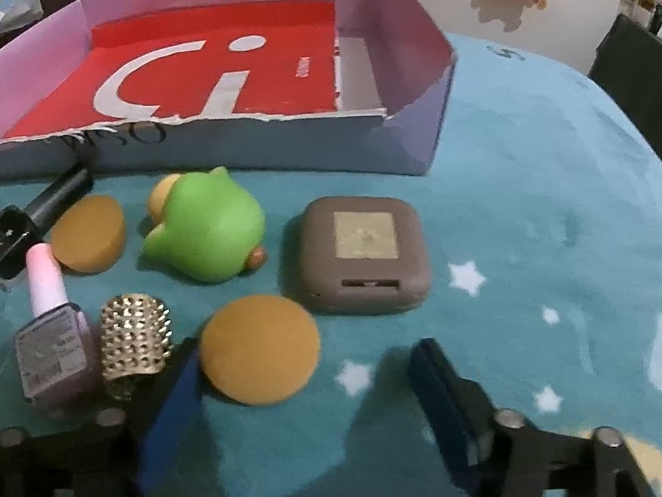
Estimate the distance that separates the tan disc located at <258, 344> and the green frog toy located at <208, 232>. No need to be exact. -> 4 centimeters
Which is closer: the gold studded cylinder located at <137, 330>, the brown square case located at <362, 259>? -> the gold studded cylinder
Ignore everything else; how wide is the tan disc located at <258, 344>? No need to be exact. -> 4 centimeters
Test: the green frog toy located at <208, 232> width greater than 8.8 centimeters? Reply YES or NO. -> NO
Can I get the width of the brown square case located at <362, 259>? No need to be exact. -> 5 centimeters
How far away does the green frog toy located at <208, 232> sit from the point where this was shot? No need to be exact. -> 12 centimeters
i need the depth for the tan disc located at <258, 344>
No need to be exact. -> 11 centimeters
